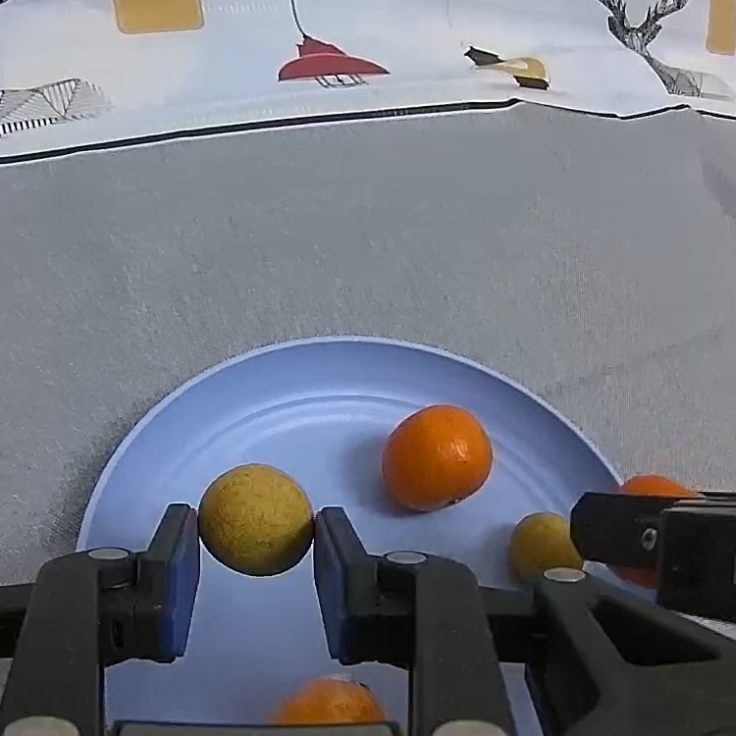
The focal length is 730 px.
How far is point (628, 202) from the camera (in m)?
0.419
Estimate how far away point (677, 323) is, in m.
0.355
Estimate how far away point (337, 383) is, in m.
0.281
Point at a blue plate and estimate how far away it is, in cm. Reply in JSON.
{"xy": [315, 410], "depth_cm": 27.8}
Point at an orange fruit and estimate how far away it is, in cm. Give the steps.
Pixel: (440, 450)
Edge pixels: (385, 483), (485, 433)
Size in pixels = sqrt((485 - 385)**2 + (483 - 433)**2) = 112 px
Actual size ~ 3.9 cm
Distance = focal length * actual size / size in pixels = 730 * 3.9 / 112 = 25.4 cm
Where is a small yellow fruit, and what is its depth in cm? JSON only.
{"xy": [538, 543], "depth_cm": 23.8}
